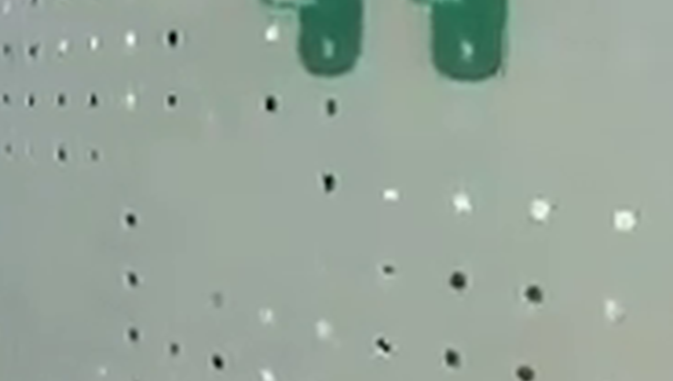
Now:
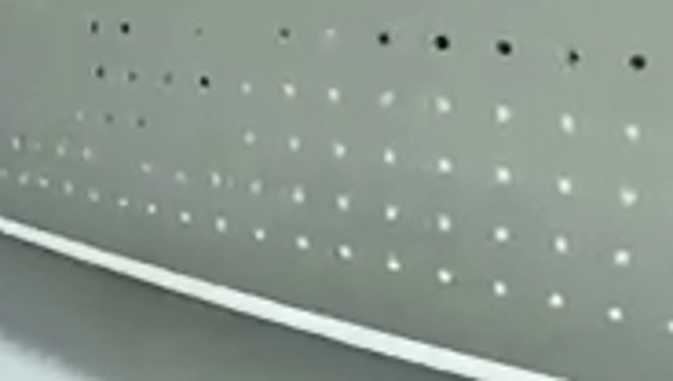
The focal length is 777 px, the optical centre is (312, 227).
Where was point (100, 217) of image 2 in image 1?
out of view
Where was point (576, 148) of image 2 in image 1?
out of view
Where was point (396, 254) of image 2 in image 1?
out of view
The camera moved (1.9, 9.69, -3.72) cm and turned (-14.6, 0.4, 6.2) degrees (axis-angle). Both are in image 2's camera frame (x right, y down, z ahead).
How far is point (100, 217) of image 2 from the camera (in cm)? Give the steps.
Match in image 1: out of view, so can't triangulate
Depth by eye ≈ 46.8 cm
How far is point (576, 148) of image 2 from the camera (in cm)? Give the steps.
Match in image 1: out of view, so can't triangulate
Depth by eye ≈ 28.1 cm
